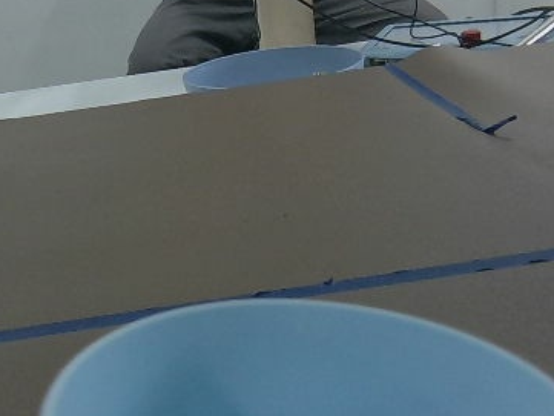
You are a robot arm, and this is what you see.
Q1. Of the surface at (524, 415) and the surface at (243, 112), which is a longer way from the camera?
A1. the surface at (243, 112)

Q2. Work out how far the surface at (468, 386) is from the camera's viewpoint. Use centimeters. A rough figure will do. Don't use digits.
A2. fourteen centimetres

Q3. Which has the lower depth value, the surface at (296, 22) or the surface at (281, 326)?
A3. the surface at (281, 326)

